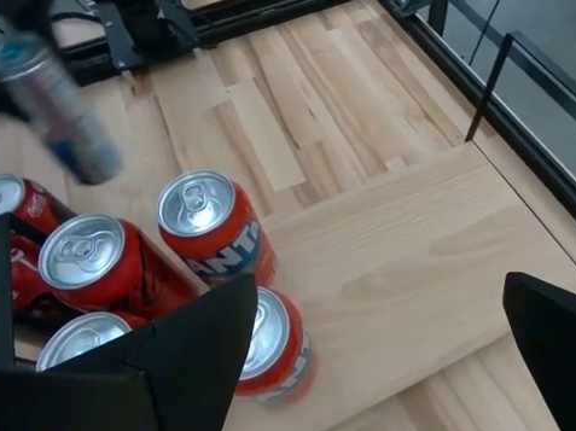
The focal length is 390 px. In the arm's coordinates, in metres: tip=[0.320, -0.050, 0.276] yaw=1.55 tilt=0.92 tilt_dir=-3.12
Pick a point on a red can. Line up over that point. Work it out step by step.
Red can: pixel (6, 192)
Spot straight below the gripper: (375, 403)
Error right in the image ≈ -0.310 m
Error up in the image ≈ 0.152 m
Image right, in the arm's axes = (cos(yaw), sin(yaw)) = (cos(1.55), sin(1.55)) = (0.021, 1.000)
Image up, in the arm's axes = (-sin(yaw), cos(yaw)) = (-1.000, 0.021)
Move = error right * image right + error up * image up = -0.310 * (0.021, 1.000) + 0.152 * (-1.000, 0.021) = (-0.159, -0.307) m
Target = tip + move = (0.320, -0.050) + (-0.159, -0.307) = (0.161, -0.357) m
Distance to move = sqrt((-0.159)^2 + (-0.307)^2) = 0.346 m
Lined up to begin with (within 0.02 m)? 0.346 >= 0.02, so no
